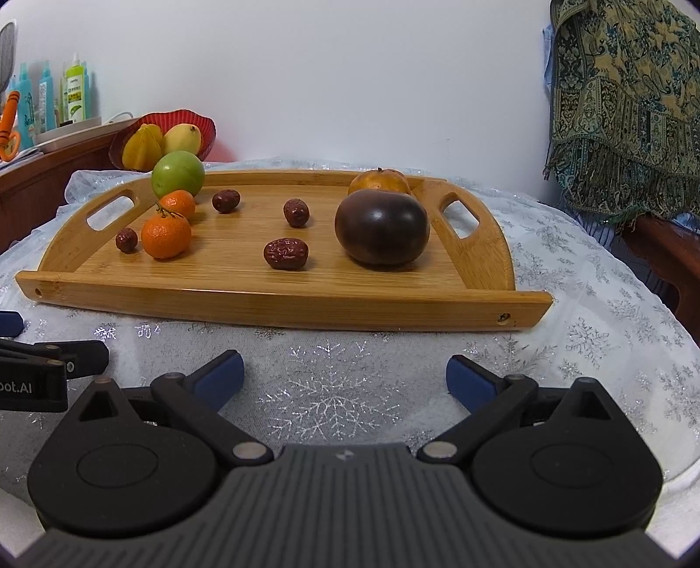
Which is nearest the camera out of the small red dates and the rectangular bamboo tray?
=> the rectangular bamboo tray
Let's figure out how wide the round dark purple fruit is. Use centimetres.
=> about 6.3 centimetres
